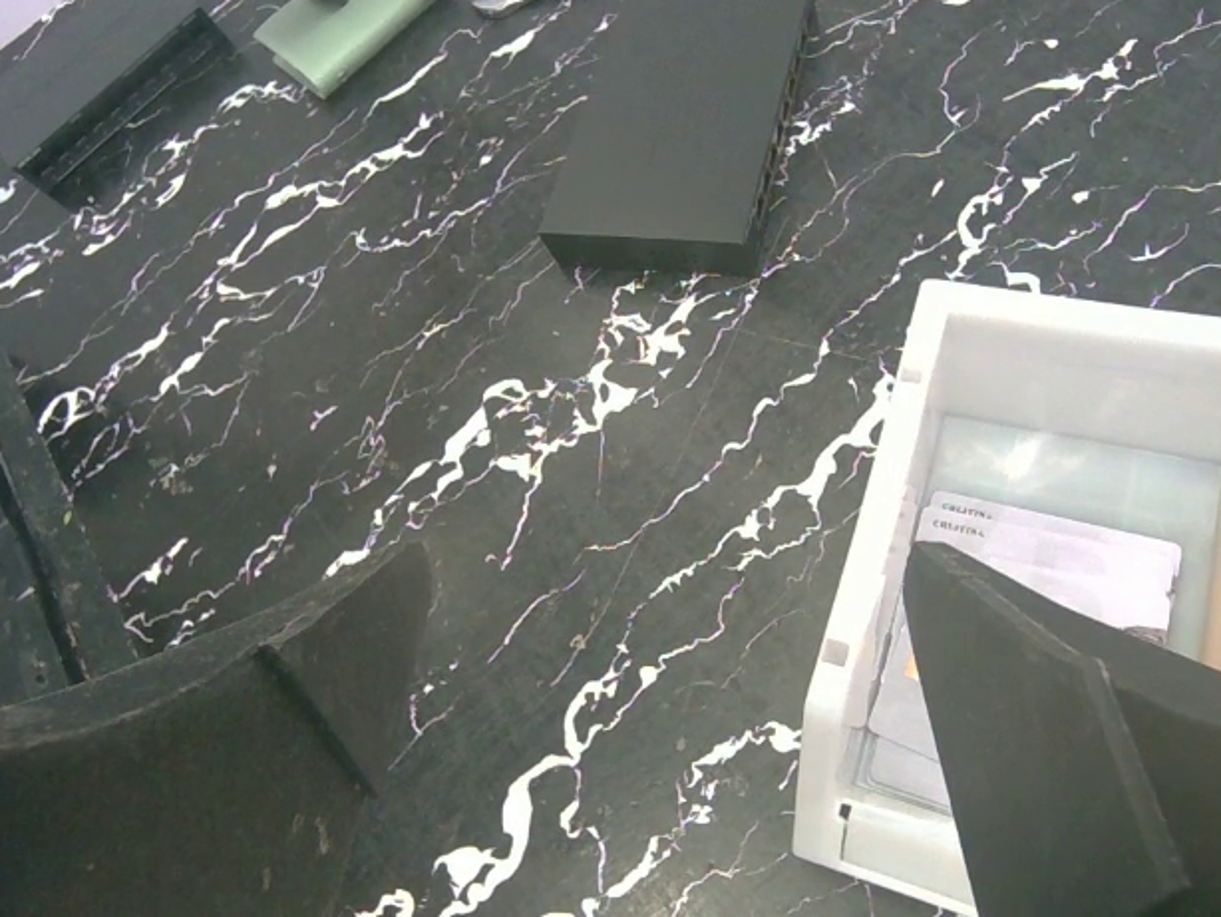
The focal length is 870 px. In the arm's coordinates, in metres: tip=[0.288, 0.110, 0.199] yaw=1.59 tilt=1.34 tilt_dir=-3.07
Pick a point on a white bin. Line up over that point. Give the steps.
White bin: at (1146, 420)
Where the gripper would land: (773, 720)
Error right in the picture ≈ 0.139 m
Error up in the picture ≈ 0.085 m
Picture right, in the arm's axes = (cos(yaw), sin(yaw)) = (cos(1.59), sin(1.59)) = (-0.019, 1.000)
Picture up, in the arm's axes = (-sin(yaw), cos(yaw)) = (-1.000, -0.019)
Move = error right × picture right + error up × picture up = 0.139 × (-0.019, 1.000) + 0.085 × (-1.000, -0.019) = (-0.088, 0.137) m
Target = tip + move = (0.288, 0.110) + (-0.088, 0.137) = (0.200, 0.247) m
Length of the move = √((-0.088)² + 0.137²) = 0.163 m
Lined up to begin with (within 0.02 m)? 0.163 ≥ 0.02, so no
